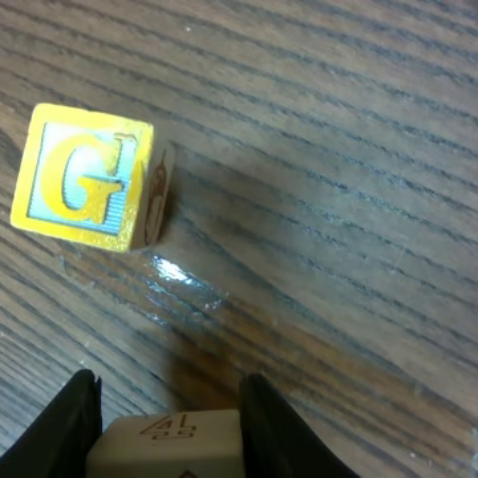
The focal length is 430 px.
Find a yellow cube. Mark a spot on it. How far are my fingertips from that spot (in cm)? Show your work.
Where the fingertips would meet: pixel (182, 395), depth ≈ 9.5 cm
Yellow cube: pixel (97, 161), depth ≈ 9.7 cm
Ahead = object depth − fingertip depth = 9.7 − 9.5 = 0.2 cm
Right of the fingertips ≈ -1.9 cm
Down from the fingertips ≈ -5.2 cm
Distance = √(ahead² + right² + down²) = √(0.2² + (-1.9)² + (-5.2)²) = 5.5 cm
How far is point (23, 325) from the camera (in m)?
0.13
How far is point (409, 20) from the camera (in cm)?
11.7
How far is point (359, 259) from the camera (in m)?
0.12
